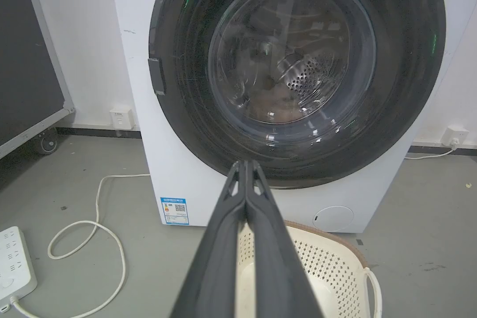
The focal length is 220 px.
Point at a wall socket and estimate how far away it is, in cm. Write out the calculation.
Pixel: (455, 131)
Opposite edges: (449, 146), (459, 126)
Size in the image = sqrt((459 - 449)^2 + (146 - 126)^2) = 22 px
Real size ≈ 10.7 cm
Depth = focal length * real size / size in the image = 220 * 10.7 / 22 = 107.0 cm
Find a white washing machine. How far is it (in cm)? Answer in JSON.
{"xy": [288, 83], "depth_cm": 45.5}
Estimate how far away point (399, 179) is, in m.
0.94
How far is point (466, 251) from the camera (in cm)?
64.7
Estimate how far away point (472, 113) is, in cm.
101.6
